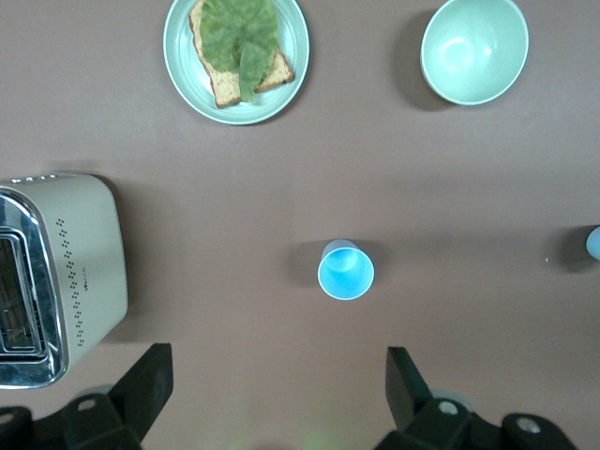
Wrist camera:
**From the viewpoint of someone standing in front of the camera but facing away from the lens, on which side, right or left, does the blue cup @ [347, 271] sit relative to the toaster?**
right

**Suppose a camera move to centre the toaster is too large. Which side of centre will the toaster end up on, right or left?**
right

**After mirroring the image top-to-bottom, on which side of the gripper, right or left, would the blue cup sit?**
right

